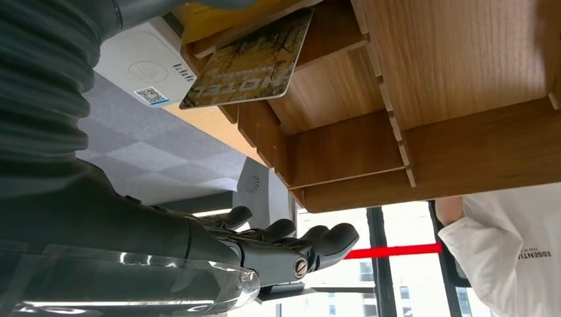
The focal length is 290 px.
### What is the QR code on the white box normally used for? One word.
Scanning

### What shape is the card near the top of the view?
It's a flat rectangle.

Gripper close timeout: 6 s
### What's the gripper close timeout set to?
6 seconds

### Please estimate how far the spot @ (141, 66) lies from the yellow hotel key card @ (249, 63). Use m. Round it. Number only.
0.14

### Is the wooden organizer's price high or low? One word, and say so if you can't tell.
Unknown

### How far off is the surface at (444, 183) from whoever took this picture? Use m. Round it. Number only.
0.21

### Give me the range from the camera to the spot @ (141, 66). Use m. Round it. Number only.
0.23

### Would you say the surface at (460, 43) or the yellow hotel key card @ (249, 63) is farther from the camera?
surface at (460, 43)

